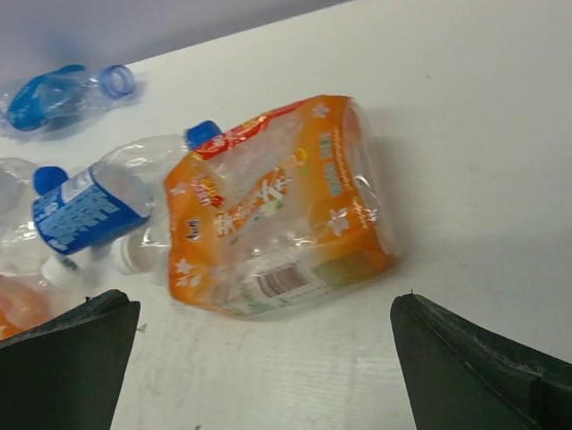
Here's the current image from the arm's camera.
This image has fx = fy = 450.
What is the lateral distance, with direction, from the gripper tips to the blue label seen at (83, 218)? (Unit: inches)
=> 5.7in to the left
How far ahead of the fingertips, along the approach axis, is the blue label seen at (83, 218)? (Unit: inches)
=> 6.3in
